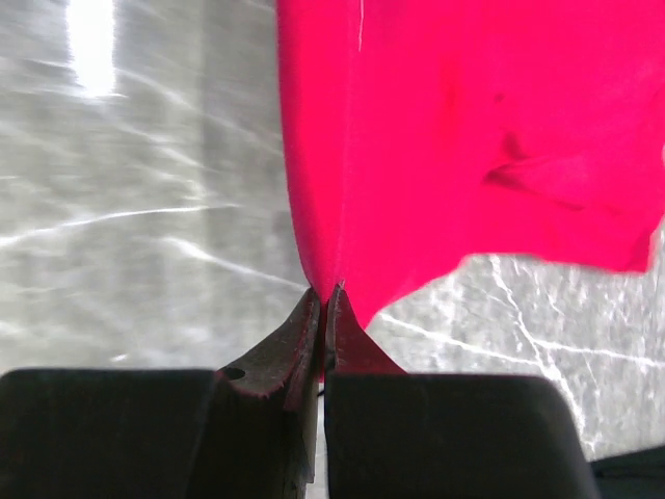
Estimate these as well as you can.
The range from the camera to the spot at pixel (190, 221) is 25.4 cm.
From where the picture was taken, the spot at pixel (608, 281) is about 37.0 cm away.
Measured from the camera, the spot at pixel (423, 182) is 28.0 cm away.
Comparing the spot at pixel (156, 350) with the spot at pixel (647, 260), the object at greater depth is the spot at pixel (647, 260).
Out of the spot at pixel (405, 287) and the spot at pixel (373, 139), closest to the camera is the spot at pixel (373, 139).
